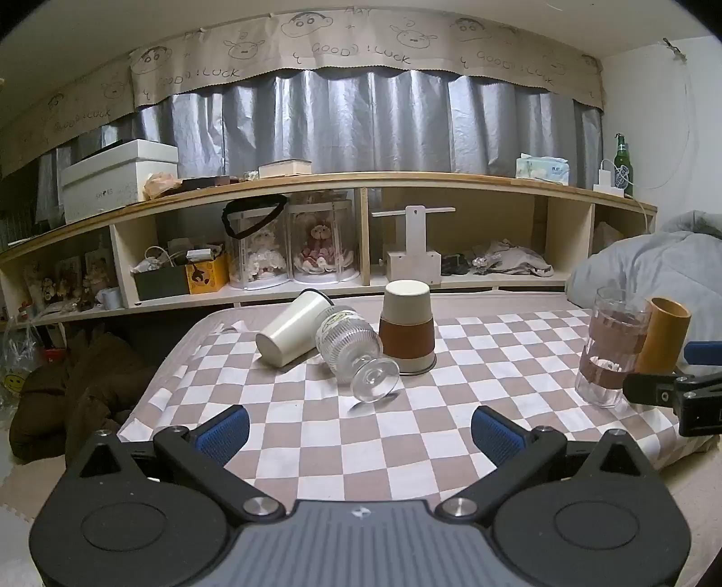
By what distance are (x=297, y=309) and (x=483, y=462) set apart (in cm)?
30.5

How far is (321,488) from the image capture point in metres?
0.268

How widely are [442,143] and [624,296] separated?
2.901 ft

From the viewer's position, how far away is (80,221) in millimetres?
679

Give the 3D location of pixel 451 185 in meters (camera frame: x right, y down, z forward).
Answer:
(0.227, -0.356, 0.760)

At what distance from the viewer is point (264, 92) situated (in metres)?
0.879

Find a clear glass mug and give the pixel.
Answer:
[608, 347]

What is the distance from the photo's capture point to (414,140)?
97.5cm

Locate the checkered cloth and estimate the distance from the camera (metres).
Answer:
(361, 451), 0.308 metres

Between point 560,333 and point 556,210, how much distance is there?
726mm

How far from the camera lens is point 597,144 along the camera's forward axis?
977mm

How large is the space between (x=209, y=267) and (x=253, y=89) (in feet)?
2.096

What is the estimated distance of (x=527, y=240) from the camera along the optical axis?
3.537 feet

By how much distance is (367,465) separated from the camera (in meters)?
0.292

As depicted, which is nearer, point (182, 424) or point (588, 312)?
point (182, 424)

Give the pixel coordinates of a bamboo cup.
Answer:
(663, 337)

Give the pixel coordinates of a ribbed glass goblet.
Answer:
(354,349)

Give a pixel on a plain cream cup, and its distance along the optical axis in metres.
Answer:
(293,333), 0.436 metres

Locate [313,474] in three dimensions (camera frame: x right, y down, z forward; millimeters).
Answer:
(-42, 130, 283)

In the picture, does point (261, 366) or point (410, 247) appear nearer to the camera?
point (261, 366)

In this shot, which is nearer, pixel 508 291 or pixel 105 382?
pixel 105 382

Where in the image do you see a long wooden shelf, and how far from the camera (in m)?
[361, 180], 0.738 m

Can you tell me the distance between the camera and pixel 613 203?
782mm
